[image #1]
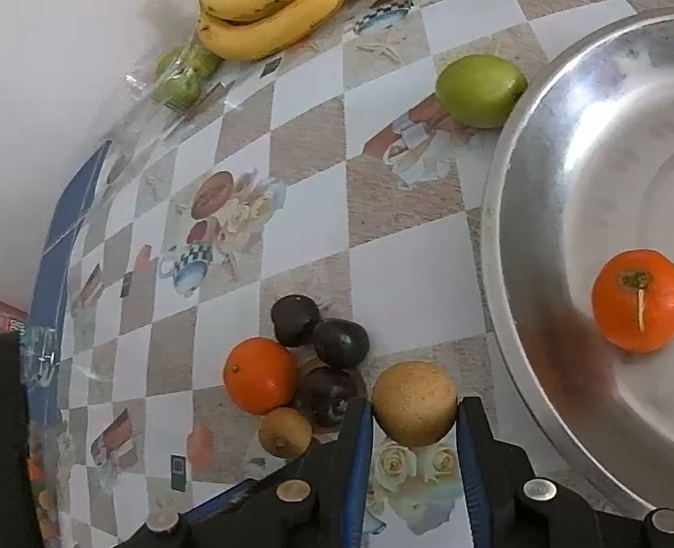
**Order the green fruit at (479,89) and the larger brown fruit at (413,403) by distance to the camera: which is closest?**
The larger brown fruit

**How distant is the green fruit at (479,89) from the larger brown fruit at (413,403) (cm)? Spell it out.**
Fourteen centimetres

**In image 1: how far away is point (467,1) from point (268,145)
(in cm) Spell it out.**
Eighteen centimetres

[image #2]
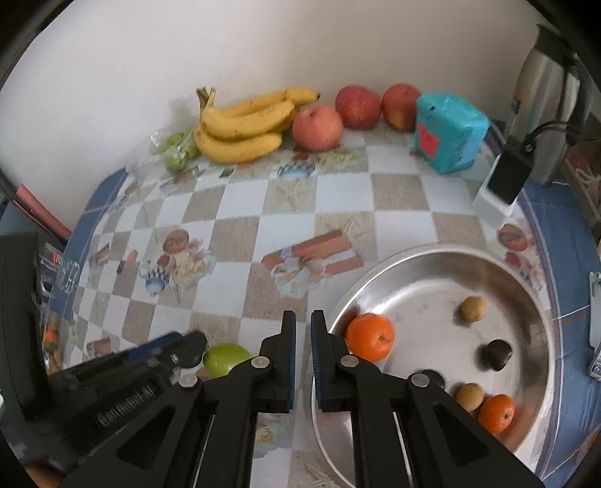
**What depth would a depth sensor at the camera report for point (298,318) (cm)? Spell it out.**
Twenty-one centimetres

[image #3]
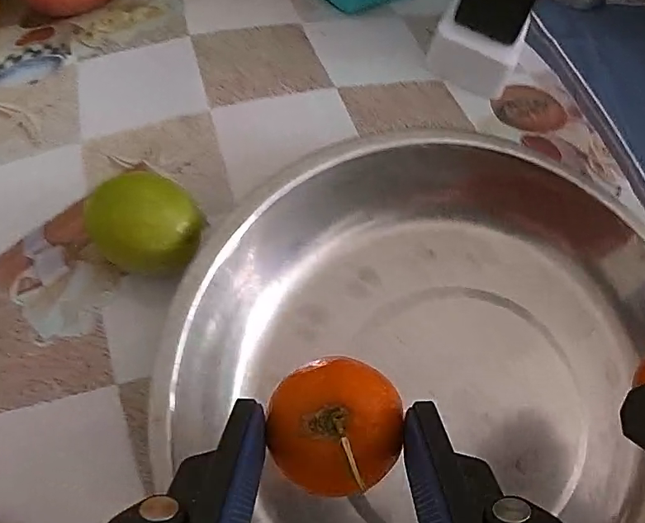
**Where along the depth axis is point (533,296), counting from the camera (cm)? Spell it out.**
Twenty-one centimetres

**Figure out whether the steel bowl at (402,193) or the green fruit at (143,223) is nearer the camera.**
The green fruit

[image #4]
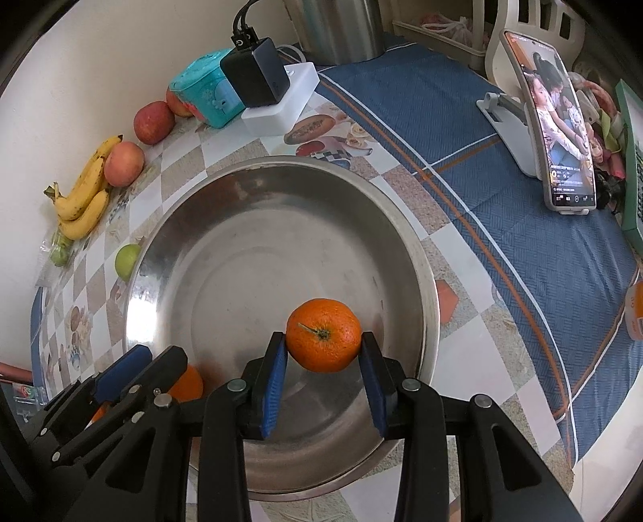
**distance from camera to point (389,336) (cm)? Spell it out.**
Fourteen centimetres

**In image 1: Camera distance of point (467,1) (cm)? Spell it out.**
Twenty-five centimetres

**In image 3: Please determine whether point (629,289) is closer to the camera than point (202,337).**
No

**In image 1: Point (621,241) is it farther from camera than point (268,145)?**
No

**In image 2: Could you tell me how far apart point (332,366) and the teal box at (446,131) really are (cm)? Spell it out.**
Twenty-six centimetres

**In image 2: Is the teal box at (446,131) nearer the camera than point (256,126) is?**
Yes

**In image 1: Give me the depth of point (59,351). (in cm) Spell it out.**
Forty-seven centimetres

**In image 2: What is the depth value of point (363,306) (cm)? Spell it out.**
Eighteen centimetres

